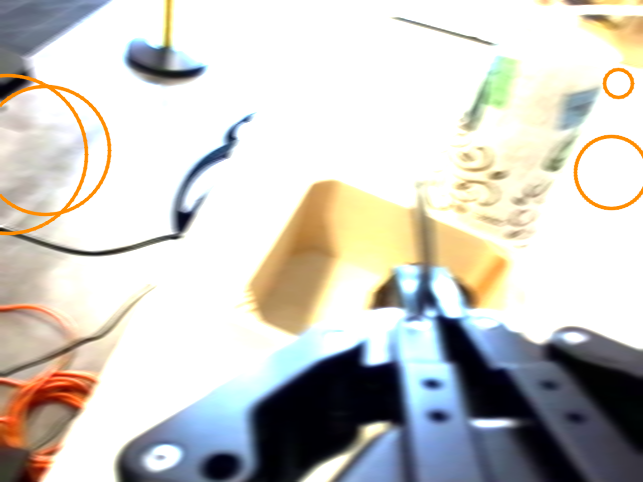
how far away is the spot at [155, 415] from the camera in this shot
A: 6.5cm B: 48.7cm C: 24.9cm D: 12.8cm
C
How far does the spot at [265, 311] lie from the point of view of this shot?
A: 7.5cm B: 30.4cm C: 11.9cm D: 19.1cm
B
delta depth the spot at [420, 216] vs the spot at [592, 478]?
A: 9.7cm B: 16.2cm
A
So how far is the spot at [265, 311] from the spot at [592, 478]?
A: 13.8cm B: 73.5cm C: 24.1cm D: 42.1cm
C
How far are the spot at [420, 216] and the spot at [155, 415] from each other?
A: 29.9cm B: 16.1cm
B
